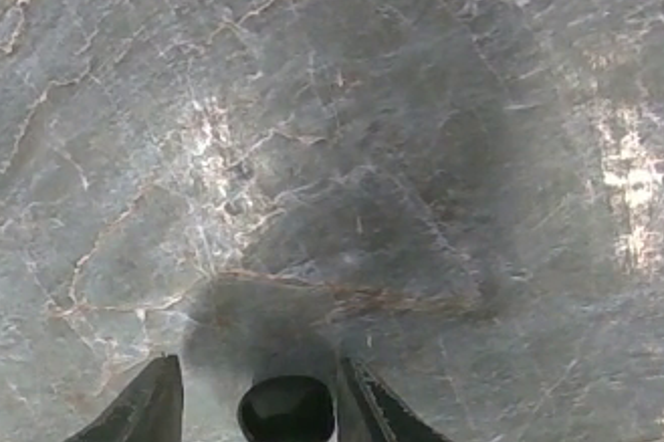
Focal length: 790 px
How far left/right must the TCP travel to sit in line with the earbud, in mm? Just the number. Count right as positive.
6
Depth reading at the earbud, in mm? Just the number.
150
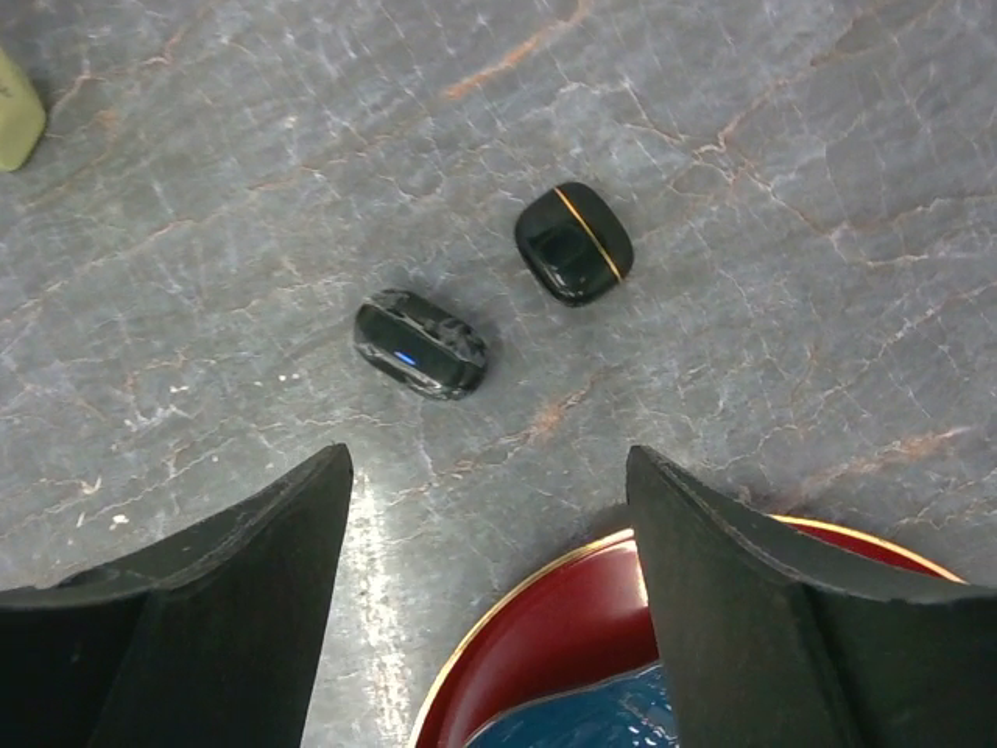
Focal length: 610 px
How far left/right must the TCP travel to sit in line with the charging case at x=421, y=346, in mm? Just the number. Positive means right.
-31
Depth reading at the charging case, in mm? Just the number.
274
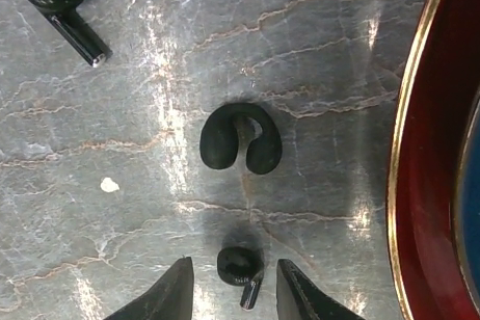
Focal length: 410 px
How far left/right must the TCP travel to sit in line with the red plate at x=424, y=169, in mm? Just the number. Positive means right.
61
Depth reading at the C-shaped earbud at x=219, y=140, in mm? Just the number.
127
